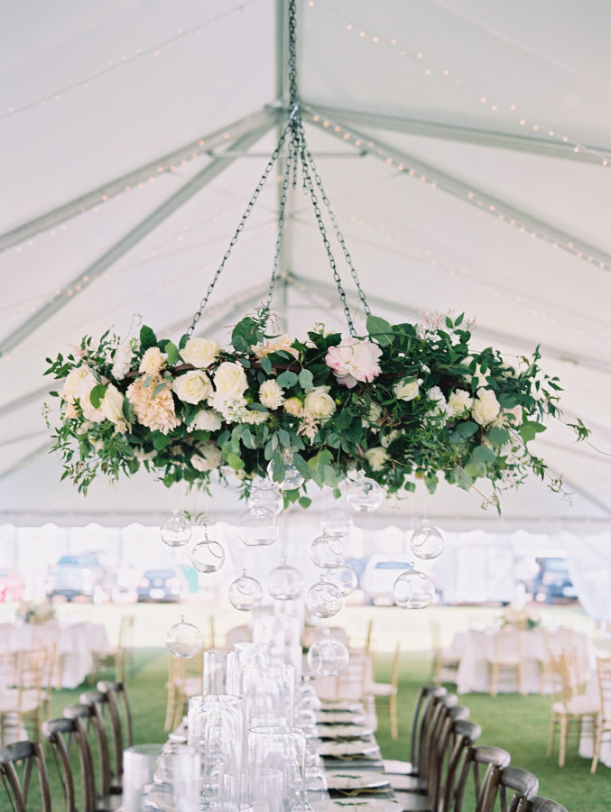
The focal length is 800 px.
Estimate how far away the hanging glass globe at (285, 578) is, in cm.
313.2
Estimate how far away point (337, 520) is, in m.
3.203
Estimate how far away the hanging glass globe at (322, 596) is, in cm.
292.8
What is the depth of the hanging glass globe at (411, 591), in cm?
273.0
